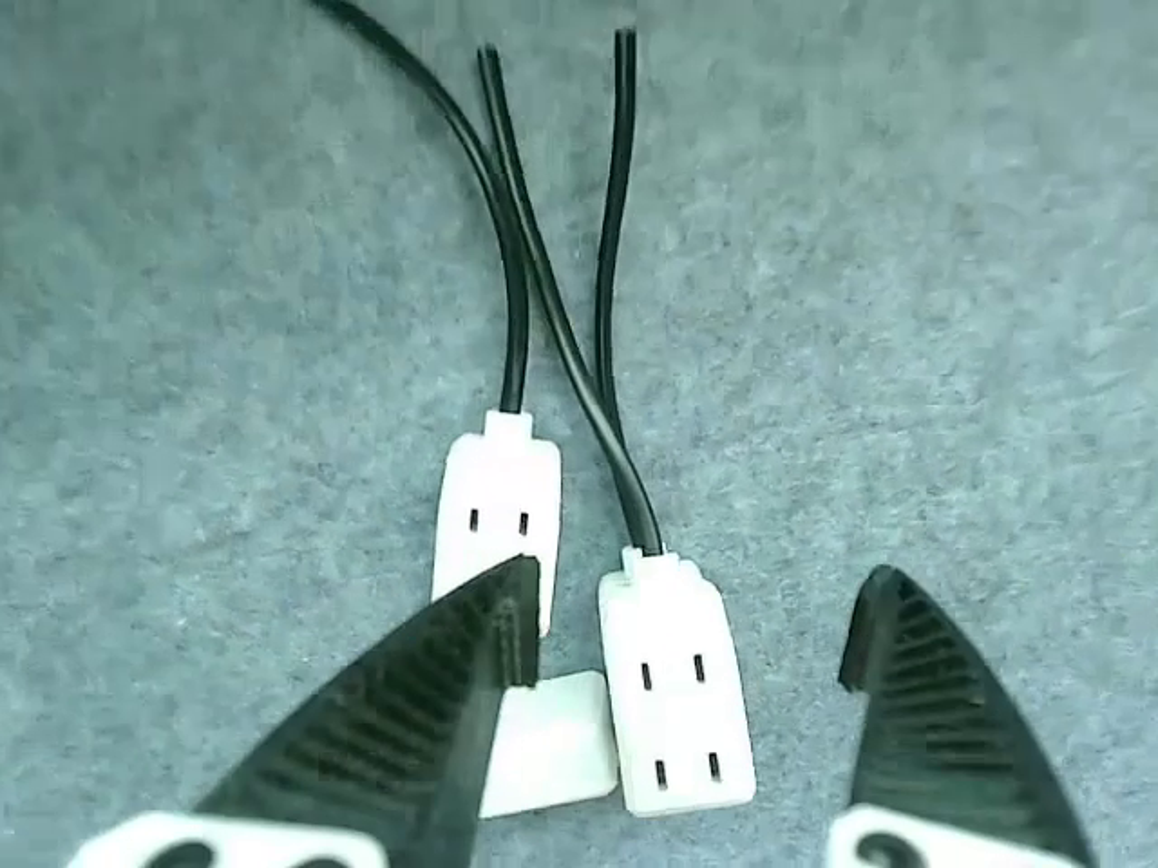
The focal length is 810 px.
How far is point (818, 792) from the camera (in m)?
0.232
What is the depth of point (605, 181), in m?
0.205
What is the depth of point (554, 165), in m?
0.204
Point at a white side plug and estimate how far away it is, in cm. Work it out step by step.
Location: (670, 650)
Endpoints: (655, 555), (693, 809)
Apparent size = √((693 - 655)² + (809 - 555)²) = 257 px
Real size ≈ 6.0 cm
Depth = focal length × real size / apparent size = 810 × 6.0 / 257 = 18.9 cm
